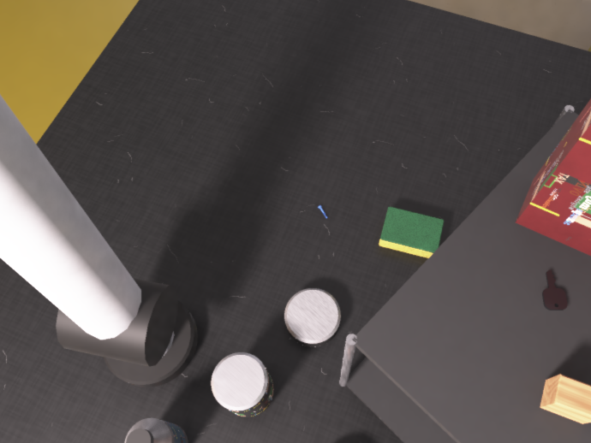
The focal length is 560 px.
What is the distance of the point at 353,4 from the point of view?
113.2cm

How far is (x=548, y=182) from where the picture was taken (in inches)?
20.04

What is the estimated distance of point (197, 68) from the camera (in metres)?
1.084

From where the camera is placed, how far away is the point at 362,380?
2.692 ft

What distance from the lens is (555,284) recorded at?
567mm

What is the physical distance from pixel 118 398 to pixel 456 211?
0.608m

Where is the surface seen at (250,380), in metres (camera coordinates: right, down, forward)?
(-0.058, 0.207, 0.735)

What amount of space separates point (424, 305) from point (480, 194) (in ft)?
1.457

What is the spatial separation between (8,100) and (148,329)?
1533 millimetres

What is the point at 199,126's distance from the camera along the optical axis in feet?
3.380

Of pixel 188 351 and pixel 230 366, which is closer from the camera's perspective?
pixel 230 366

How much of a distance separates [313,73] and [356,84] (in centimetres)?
8.7

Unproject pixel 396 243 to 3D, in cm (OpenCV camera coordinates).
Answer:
(16.0, 3.5, 88.7)

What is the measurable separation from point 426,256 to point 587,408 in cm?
43.1

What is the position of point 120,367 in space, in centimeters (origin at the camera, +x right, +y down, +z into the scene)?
(-25.4, 21.2, 82.6)

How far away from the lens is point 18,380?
861 mm

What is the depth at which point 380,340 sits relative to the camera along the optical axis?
553 mm

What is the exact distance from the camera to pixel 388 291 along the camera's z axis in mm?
887

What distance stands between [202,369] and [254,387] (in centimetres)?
15.0
